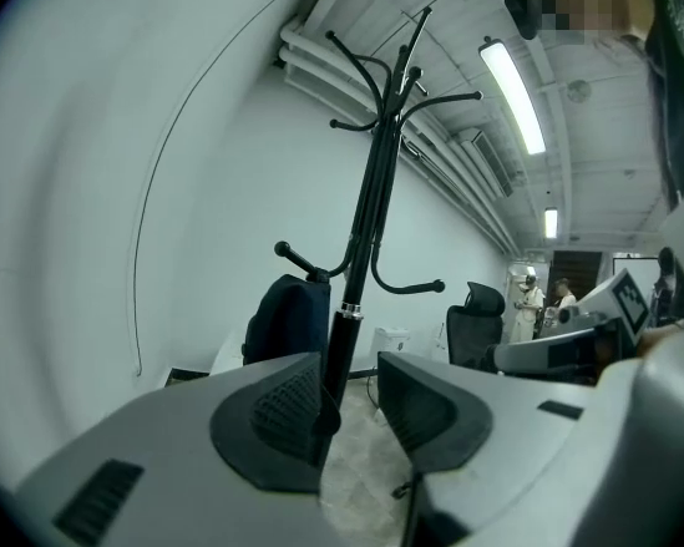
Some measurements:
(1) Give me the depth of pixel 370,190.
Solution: The depth of pixel 370,190 is 30.4 centimetres.
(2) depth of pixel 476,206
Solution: The range from the camera to pixel 476,206 is 238.0 centimetres.
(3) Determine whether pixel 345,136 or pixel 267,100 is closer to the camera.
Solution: Between pixel 345,136 and pixel 267,100, the one closer to the camera is pixel 267,100.
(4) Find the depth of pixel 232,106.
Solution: Looking through the camera, pixel 232,106 is about 92.8 centimetres away.
